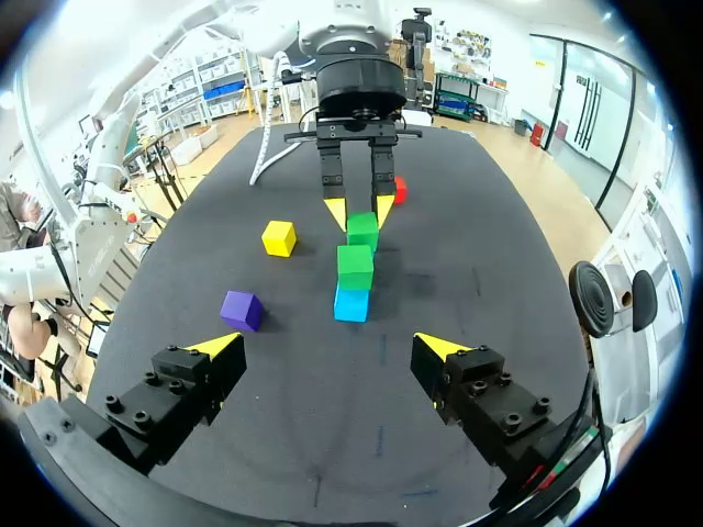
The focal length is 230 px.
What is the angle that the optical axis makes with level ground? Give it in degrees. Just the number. 53
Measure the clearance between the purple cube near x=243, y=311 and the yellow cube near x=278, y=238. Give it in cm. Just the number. 7.2
